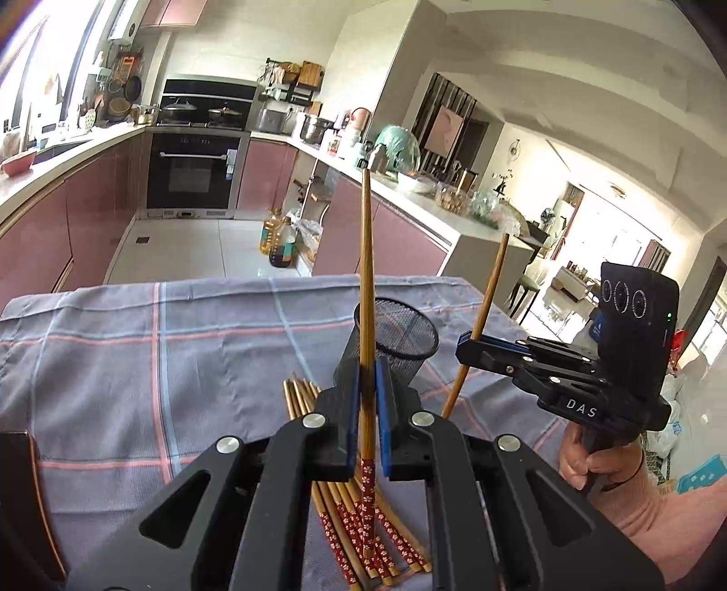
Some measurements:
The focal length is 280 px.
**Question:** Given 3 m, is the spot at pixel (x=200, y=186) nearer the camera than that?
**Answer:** Yes.

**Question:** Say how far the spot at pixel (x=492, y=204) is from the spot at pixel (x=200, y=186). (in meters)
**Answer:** Approx. 2.13 m.

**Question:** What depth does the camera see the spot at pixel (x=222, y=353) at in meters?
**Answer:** Approx. 0.28 m.

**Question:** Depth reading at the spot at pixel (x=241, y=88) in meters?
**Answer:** Approx. 1.84 m.

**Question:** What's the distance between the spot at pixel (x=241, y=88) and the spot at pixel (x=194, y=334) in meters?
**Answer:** Approx. 2.63 m.

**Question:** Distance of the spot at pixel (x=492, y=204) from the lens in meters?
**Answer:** Approx. 1.13 m.

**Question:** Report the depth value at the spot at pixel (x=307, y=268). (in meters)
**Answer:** Approx. 1.77 m.

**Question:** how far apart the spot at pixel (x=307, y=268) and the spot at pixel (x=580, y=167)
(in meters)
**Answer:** Approx. 5.92 m.

